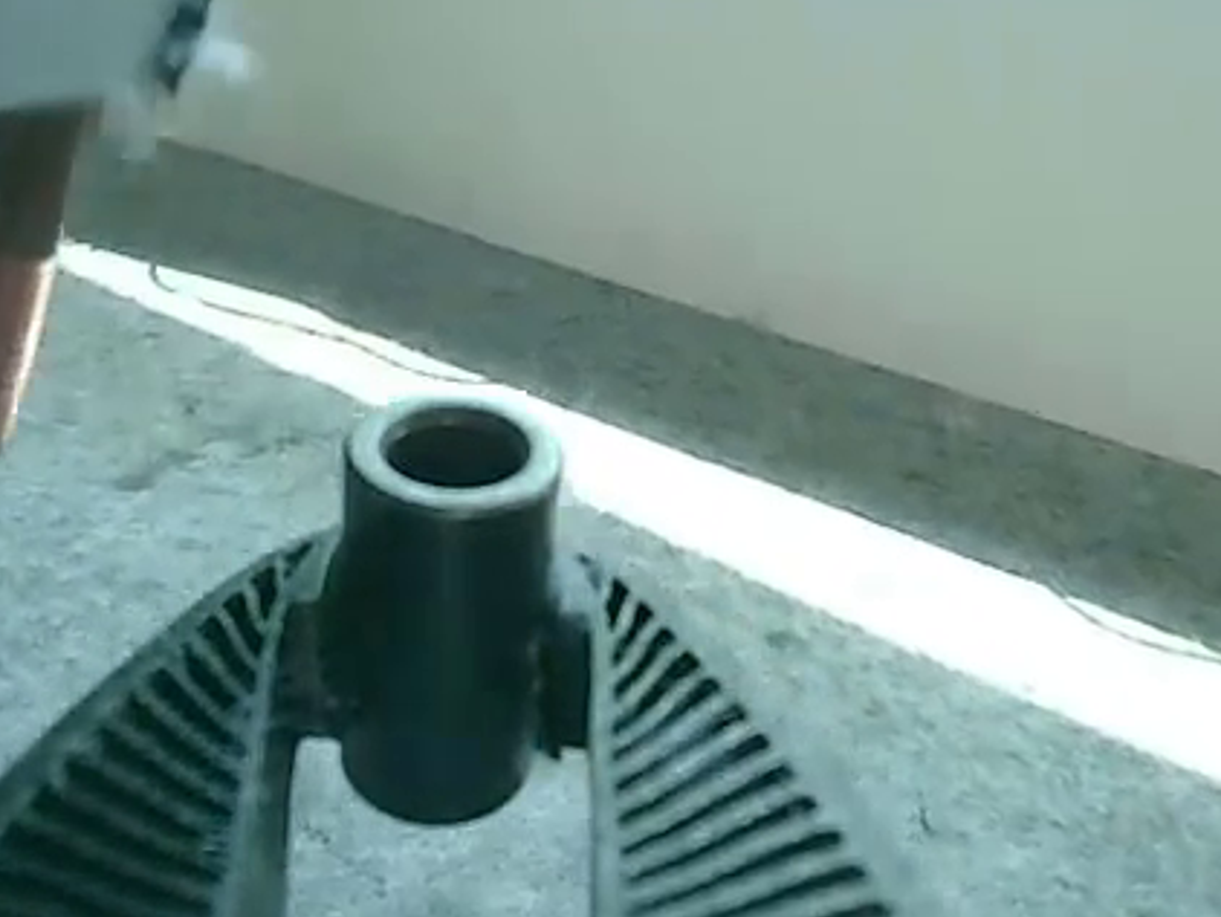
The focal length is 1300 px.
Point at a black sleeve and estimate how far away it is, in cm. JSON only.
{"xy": [452, 597], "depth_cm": 10.1}
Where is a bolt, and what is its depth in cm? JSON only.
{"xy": [18, 206], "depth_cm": 13.5}
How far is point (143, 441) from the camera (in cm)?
40.5
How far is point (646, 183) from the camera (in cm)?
52.3
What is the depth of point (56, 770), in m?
0.087
